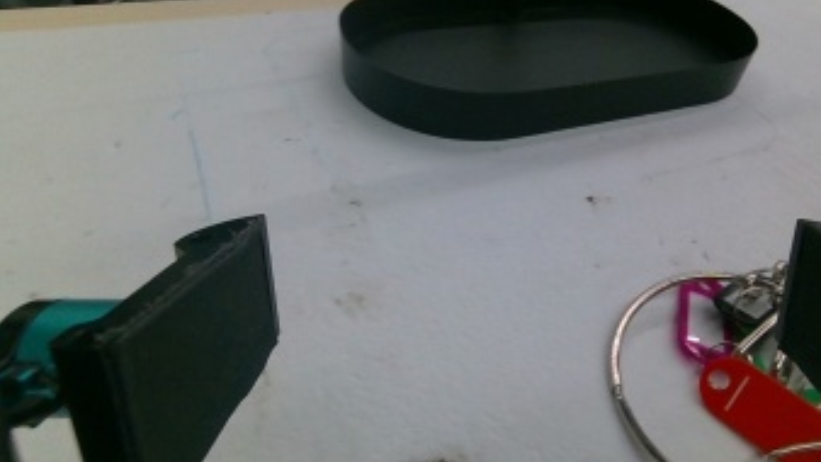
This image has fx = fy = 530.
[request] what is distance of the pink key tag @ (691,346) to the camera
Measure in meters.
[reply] approximately 0.202 m
